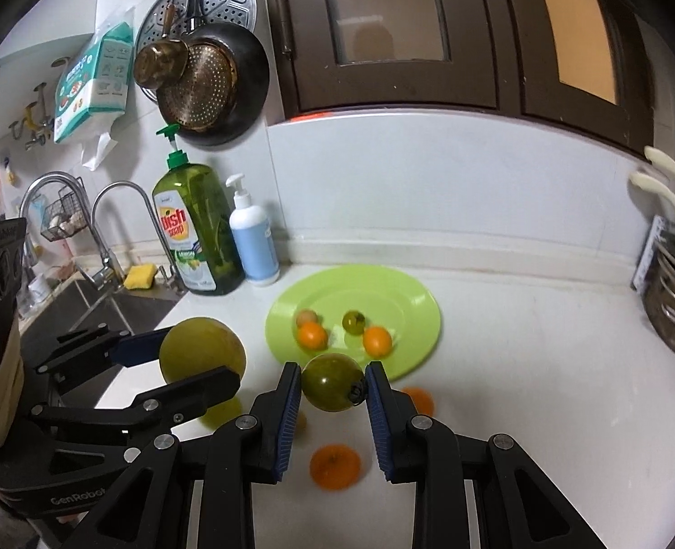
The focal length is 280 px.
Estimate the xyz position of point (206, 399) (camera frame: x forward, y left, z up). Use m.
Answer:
(0.110, 0.061, -0.058)

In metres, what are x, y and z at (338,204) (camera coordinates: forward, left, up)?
(0.444, -0.002, 0.113)

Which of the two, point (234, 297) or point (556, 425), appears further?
point (234, 297)

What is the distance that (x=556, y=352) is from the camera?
0.26 m

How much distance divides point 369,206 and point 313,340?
0.768 feet

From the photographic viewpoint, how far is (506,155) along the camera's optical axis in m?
0.33

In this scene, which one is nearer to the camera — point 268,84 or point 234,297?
point 268,84

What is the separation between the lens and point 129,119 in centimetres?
40.8

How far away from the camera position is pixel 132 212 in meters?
0.56

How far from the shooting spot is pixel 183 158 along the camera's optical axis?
357 millimetres

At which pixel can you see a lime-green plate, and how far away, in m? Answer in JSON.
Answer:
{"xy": [401, 291], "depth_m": 0.383}

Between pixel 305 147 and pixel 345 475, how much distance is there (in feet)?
1.38

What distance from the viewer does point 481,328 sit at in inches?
12.68

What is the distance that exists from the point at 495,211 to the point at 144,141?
0.68m

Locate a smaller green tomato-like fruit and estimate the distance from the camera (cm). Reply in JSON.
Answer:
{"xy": [332, 382], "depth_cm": 10.7}

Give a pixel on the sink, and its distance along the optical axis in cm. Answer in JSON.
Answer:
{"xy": [99, 309], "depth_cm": 51.5}

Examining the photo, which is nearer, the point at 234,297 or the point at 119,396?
the point at 119,396

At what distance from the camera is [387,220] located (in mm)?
438

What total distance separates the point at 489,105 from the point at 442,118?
0.385 feet

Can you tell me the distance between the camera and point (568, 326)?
0.962 feet
